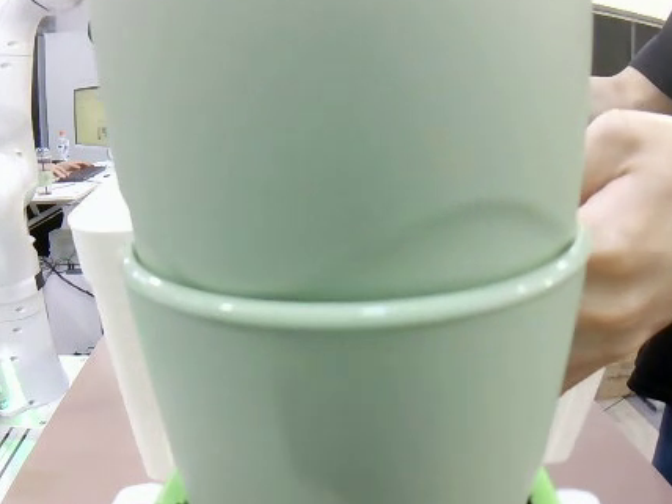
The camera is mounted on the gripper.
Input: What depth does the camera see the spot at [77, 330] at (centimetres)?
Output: approximately 236.7 cm
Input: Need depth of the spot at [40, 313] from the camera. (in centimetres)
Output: approximately 79.2 cm
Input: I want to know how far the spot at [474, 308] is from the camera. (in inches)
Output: approximately 2.5 in
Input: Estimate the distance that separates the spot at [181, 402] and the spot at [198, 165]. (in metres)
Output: approximately 0.035 m
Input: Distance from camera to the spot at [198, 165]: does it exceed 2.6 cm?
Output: yes
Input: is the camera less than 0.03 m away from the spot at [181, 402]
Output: no
